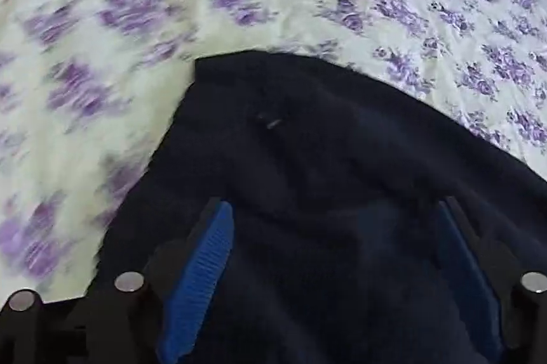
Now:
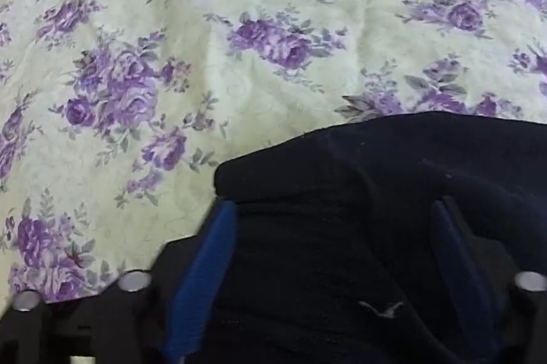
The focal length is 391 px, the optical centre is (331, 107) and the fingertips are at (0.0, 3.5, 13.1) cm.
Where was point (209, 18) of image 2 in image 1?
out of view
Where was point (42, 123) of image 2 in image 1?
[84, 18]
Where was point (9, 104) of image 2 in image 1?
[57, 2]
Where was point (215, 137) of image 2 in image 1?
[196, 46]
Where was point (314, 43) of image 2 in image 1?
[258, 15]
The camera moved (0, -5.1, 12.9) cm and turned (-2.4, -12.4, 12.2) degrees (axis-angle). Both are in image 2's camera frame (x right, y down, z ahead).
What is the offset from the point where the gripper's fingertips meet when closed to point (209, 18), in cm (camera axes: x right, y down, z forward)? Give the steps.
Match in image 1: out of view, so can't triangulate
Estimated depth ≈ 20.0 cm
Right of the camera ≈ -6.6 cm
Down from the camera ≈ -4.8 cm
Offset = (right, down, depth) − fingertips = (-6.6, -4.8, 20.0) − (0.0, 3.5, 13.1) = (-6.6, -8.3, 6.9) cm
Would closing now pinch that exact spot? no
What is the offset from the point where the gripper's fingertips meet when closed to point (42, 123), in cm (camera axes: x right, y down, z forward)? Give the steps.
Match in image 1: (84, 18)
Lens distortion: noticeable, but triangulation still works here
With the camera's turn undone = (84, 18) rotated by (2.4, 12.4, -12.2) degrees = (175, 52)
Shift in x = 175 − 42 = 133 px
Pixels from centre = 175 − 331 = -156 px
Depth = (focal length × move right − pixels from centre × move ahead) / shift = (391 × 0 − (-156) × 12.9) / 133 = (0 − (-2012.4)) / 133 = 2012.4 / 133 = 15.1 cm
Right of the camera ≈ -14.0 cm
Down from the camera ≈ 0.8 cm
Offset = (right, down, depth) − fingertips = (-14.0, 0.8, 15.1) − (0.0, 3.5, 13.1) = (-14.0, -2.7, 2.0) cm
Would closing now pinch that exact spot? no
